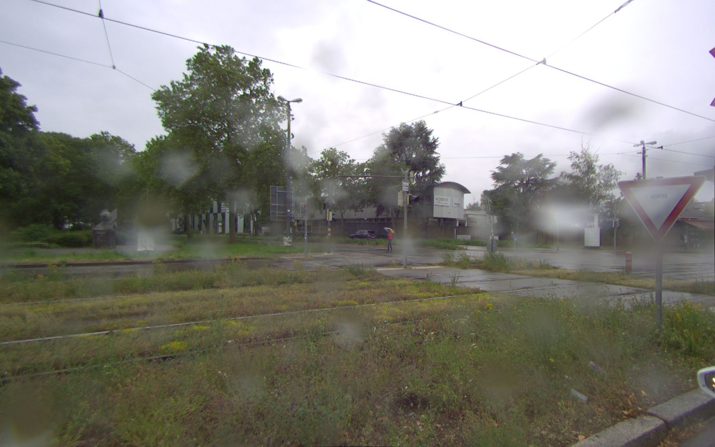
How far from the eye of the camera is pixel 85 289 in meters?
8.08

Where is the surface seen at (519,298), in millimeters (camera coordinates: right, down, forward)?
(3372, 1464, 7771)

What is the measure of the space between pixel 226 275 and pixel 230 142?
990 inches

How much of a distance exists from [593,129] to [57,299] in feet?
31.0

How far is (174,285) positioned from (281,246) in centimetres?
1890

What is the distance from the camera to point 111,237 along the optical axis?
3086 centimetres

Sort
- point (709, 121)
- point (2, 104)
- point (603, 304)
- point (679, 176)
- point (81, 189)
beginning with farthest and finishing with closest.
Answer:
point (81, 189)
point (2, 104)
point (709, 121)
point (603, 304)
point (679, 176)

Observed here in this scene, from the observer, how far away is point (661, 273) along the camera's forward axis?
13.0 metres

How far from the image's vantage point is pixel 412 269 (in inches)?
505

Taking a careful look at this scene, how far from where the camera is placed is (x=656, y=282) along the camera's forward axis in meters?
10.4

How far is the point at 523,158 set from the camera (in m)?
77.0

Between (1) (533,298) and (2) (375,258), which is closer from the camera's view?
(1) (533,298)

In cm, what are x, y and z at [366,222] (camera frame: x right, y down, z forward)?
(120, -57, 6976)

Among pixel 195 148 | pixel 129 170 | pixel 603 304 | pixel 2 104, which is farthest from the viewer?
pixel 129 170

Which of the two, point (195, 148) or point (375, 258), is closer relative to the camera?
point (375, 258)

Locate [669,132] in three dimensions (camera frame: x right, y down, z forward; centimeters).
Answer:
(683, -198, 811)

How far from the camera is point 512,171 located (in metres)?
74.5

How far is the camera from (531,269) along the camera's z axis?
13.1 m

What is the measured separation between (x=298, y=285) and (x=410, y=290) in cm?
268

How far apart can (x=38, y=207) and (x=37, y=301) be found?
48.6 metres

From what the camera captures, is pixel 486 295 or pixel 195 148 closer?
pixel 486 295

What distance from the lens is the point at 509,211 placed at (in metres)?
50.2

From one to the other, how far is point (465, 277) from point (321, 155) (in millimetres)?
49280
